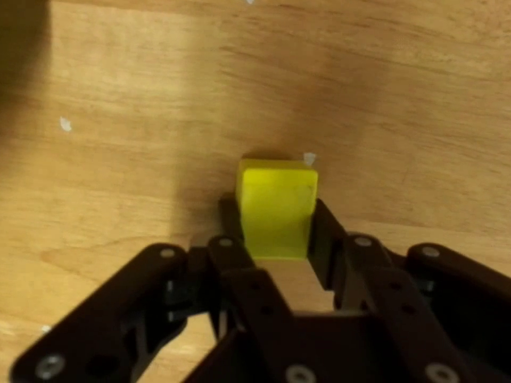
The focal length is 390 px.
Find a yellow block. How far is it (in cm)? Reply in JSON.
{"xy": [276, 190], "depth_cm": 15.0}
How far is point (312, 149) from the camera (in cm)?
16.6
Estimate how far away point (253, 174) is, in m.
0.149
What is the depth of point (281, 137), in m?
0.165
